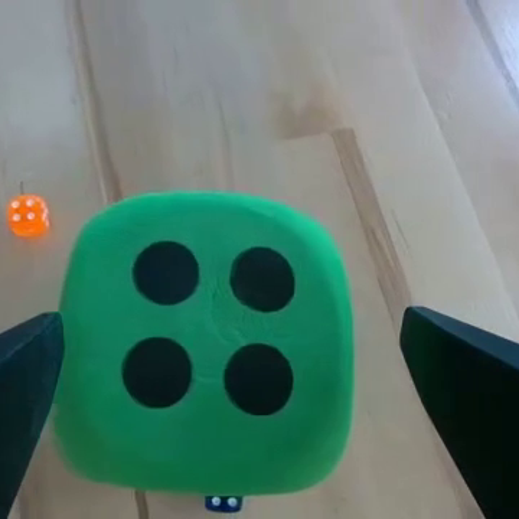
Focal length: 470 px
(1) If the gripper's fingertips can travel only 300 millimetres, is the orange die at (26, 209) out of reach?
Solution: No
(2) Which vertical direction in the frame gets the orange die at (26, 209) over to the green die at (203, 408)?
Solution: Down
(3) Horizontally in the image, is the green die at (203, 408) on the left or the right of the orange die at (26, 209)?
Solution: Right
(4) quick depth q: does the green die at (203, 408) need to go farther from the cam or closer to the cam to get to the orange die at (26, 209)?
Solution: Farther
